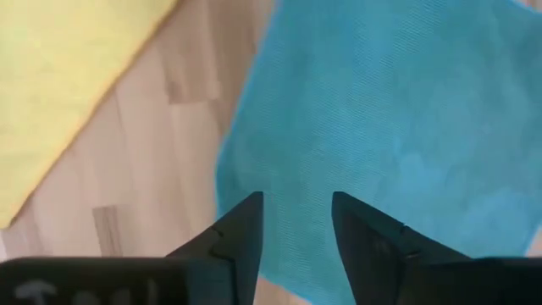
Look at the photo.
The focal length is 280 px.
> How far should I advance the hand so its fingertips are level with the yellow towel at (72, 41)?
0.151m.
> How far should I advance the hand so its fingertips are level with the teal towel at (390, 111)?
0.128m.
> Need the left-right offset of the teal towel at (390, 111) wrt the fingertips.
Right: 0.087m.
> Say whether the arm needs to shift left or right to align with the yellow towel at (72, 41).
Left.
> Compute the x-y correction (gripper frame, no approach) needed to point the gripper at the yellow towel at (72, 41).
Left: 0.178m; up: 0.065m.
